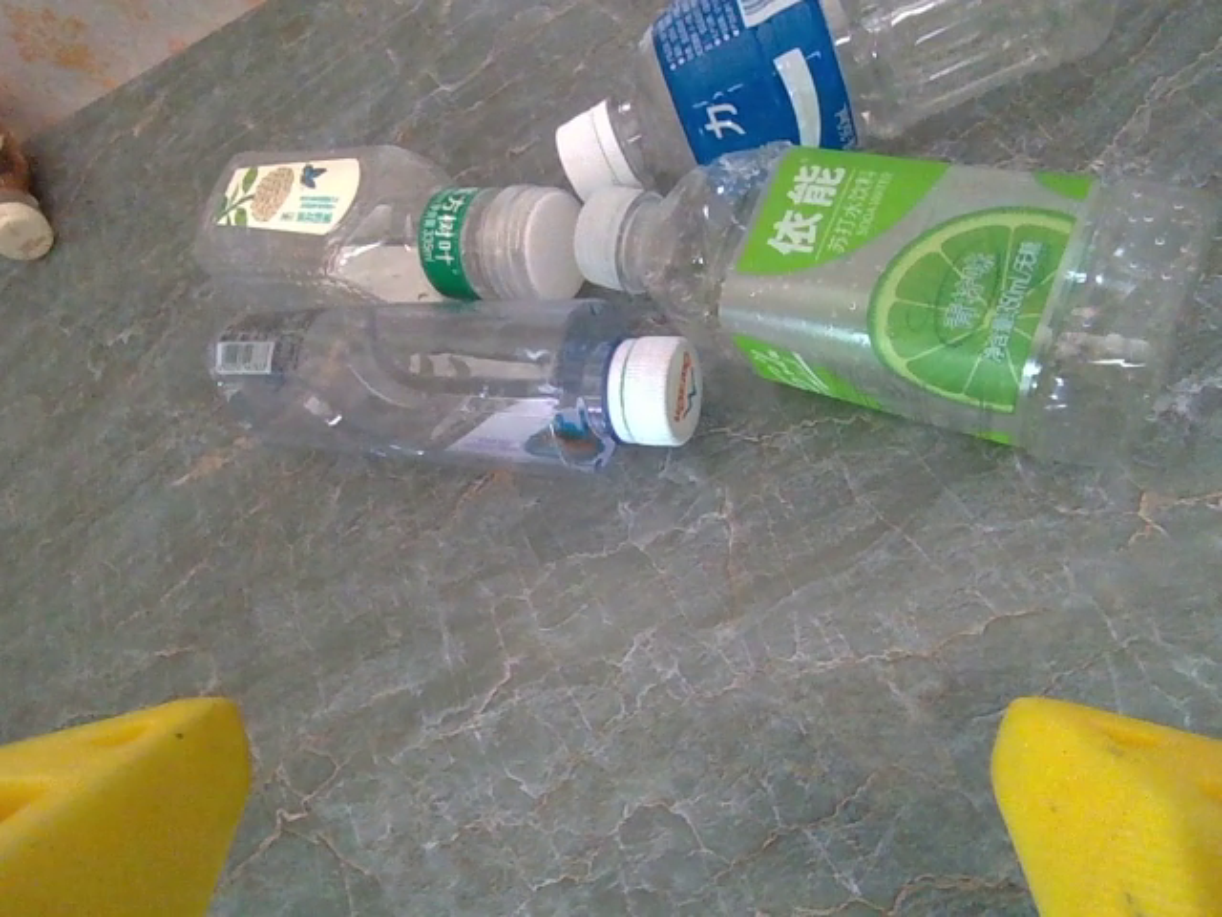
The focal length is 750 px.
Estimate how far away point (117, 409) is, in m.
0.388
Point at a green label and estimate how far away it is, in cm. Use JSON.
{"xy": [443, 220], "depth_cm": 25.3}
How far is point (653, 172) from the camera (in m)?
0.229
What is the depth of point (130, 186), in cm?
45.8
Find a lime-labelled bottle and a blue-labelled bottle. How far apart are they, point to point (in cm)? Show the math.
Lime-labelled bottle: pixel (995, 304), depth: about 16.0 cm
Blue-labelled bottle: pixel (503, 383), depth: about 21.9 cm
Offset in the image plane: about 11.6 cm
Depth offset = 21.9 - 16.0 = 5.9 cm
Total distance = sqrt(offset in the image plane^2 + depth offset^2) = sqrt(11.6^2 + 5.9^2) = 13.0 cm
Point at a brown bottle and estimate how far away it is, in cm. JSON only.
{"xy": [27, 237], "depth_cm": 45.9}
